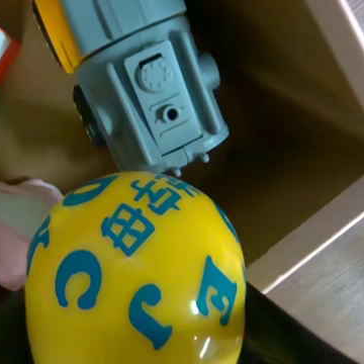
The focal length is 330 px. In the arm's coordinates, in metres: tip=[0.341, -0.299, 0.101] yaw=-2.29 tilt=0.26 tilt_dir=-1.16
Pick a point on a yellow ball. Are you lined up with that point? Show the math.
Yellow ball: at (134, 268)
Spot straight below the gripper: (118, 199)
Offset right in the image ≈ -0.003 m
Offset up in the image ≈ 0.021 m, after correcting for the viewing angle (in raw pixels, the point is below the landing spot)
Image right, in the arm's axes = (cos(yaw), sin(yaw)) = (cos(-2.29), sin(-2.29)) = (-0.659, -0.752)
Image up, in the arm's axes = (-sin(yaw), cos(yaw)) = (0.752, -0.659)
Move = offset right * image right + offset up * image up = -0.003 * (-0.659, -0.752) + 0.021 * (0.752, -0.659) = (0.018, -0.012) m
Target = tip + move = (0.341, -0.299) + (0.018, -0.012) = (0.359, -0.311) m
Length of the move = sqrt(0.018^2 + (-0.012)^2) = 0.022 m
Lined up (within 0.02 m)? 0.022 >= 0.02, so no
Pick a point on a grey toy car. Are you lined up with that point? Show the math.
Grey toy car: at (143, 86)
Spot straight below the gripper: (118, 199)
Offset right in the image ≈ 0.005 m
Offset up in the image ≈ 0.061 m
Image right, in the arm's axes = (cos(yaw), sin(yaw)) = (cos(-2.29), sin(-2.29)) = (-0.659, -0.752)
Image up, in the arm's axes = (-sin(yaw), cos(yaw)) = (0.752, -0.659)
Move = offset right * image right + offset up * image up = 0.005 * (-0.659, -0.752) + 0.061 * (0.752, -0.659) = (0.043, -0.044) m
Target = tip + move = (0.341, -0.299) + (0.043, -0.044) = (0.384, -0.343) m
Length of the move = sqrt(0.043^2 + (-0.044)^2) = 0.062 m
Lined up (within 0.02 m)? 0.062 >= 0.02, so no
